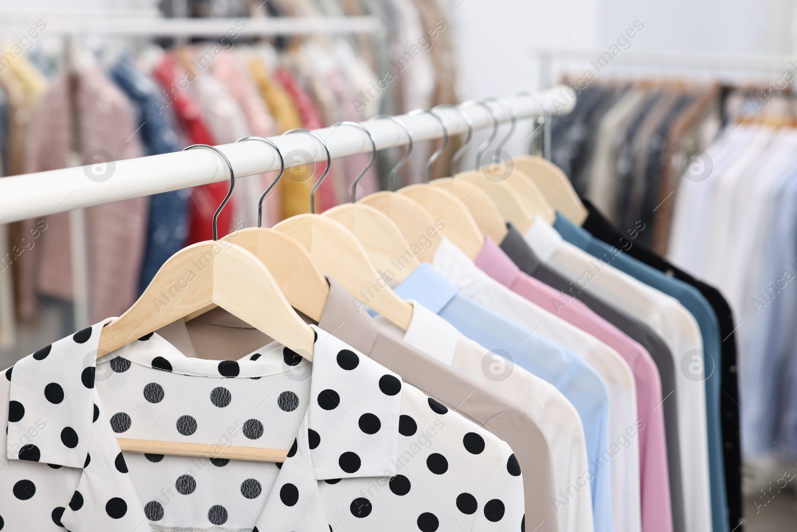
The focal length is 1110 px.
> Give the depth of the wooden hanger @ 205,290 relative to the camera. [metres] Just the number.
1.01
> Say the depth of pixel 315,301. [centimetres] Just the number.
105
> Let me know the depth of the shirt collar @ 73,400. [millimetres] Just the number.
1009
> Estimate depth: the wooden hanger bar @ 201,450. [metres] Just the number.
1.03
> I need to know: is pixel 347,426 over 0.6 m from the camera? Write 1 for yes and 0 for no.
1
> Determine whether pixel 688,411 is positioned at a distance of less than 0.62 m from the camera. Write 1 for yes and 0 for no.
0
